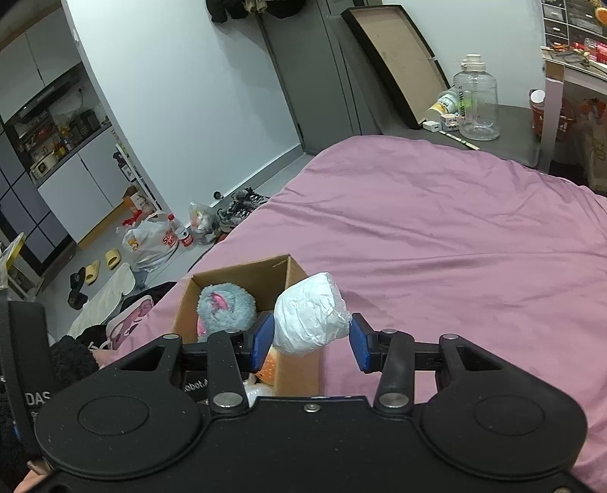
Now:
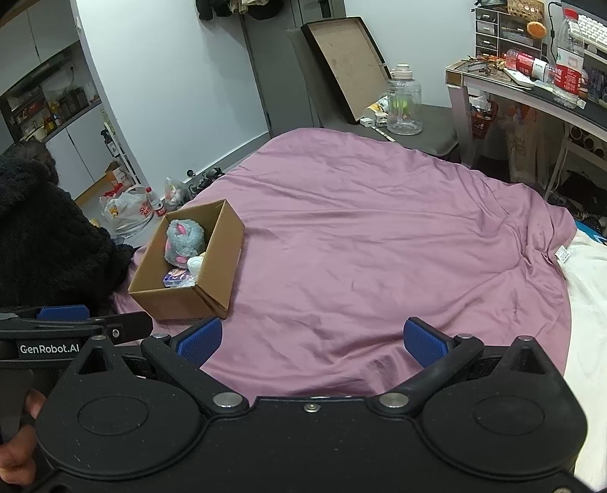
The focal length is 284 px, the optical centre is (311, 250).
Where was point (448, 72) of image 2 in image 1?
[548, 63]
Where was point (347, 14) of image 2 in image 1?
[384, 3]
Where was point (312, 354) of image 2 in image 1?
out of view
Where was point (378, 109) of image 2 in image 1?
[443, 110]
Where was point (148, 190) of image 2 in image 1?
[170, 217]
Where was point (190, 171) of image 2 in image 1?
[217, 194]
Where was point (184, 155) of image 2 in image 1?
[209, 175]
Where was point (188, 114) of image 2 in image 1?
[210, 129]
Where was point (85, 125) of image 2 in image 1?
[98, 148]
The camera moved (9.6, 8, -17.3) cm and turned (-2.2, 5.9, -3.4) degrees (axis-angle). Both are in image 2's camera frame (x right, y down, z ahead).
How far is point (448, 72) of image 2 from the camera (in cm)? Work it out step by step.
In image 1: (548, 63)
Lens distortion: too large to triangulate
Depth ≈ 46.9 cm
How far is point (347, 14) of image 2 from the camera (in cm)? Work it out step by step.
In image 1: (384, 3)
Lens distortion: too large to triangulate
Depth ≈ 88.1 cm
